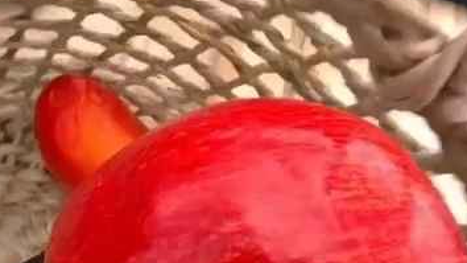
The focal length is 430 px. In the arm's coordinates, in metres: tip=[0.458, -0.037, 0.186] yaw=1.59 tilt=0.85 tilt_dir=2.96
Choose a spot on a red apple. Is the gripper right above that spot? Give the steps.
Red apple: pixel (265, 255)
Where the gripper would land: (236, 250)
Error right in the picture ≈ -0.010 m, after correcting for the viewing angle (in raw pixels, the point is right of the landing spot)
Error up in the picture ≈ -0.015 m
Picture right, in the arm's axes = (cos(yaw), sin(yaw)) = (cos(1.59), sin(1.59)) = (-0.019, 1.000)
Picture up, in the arm's axes = (-sin(yaw), cos(yaw)) = (-1.000, -0.019)
Move = error right · picture right + error up · picture up = -0.010 · (-0.019, 1.000) + (-0.015) · (-1.000, -0.019) = (0.015, -0.010) m
New position = tip + move = (0.458, -0.037) + (0.015, -0.010) = (0.473, -0.047) m
Length of the move = √(0.015² + (-0.010)²) = 0.018 m
Lined up (within 0.02 m)? 0.018 < 0.02, so yes
